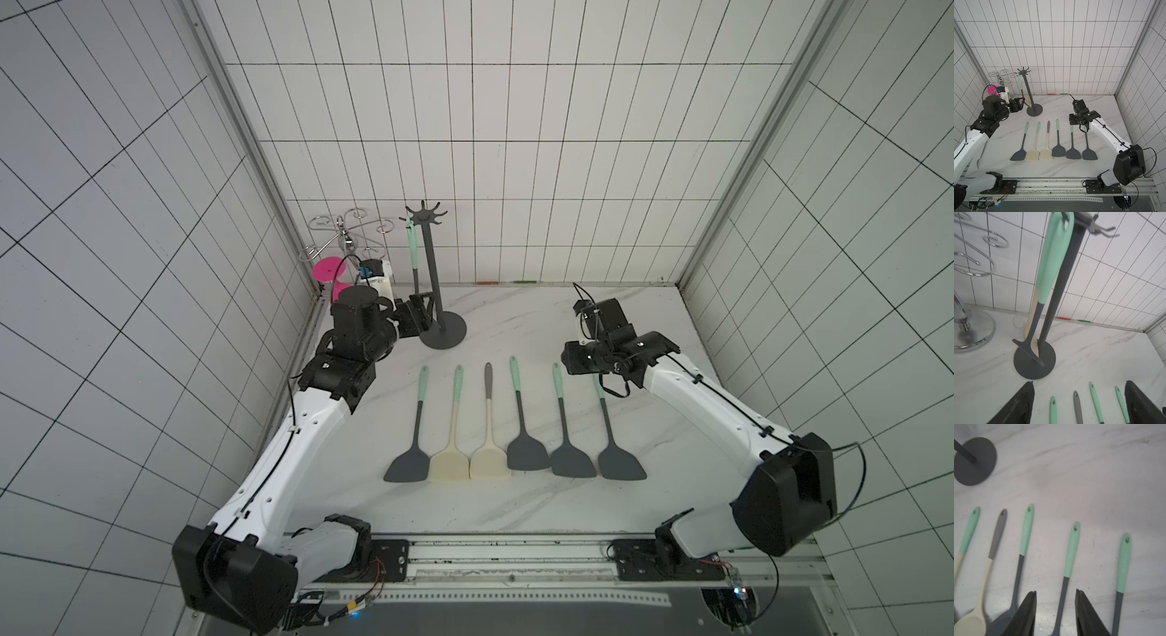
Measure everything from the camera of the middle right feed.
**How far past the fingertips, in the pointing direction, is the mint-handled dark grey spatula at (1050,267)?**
About 10.8 cm.

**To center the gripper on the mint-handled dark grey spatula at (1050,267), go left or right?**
Left.

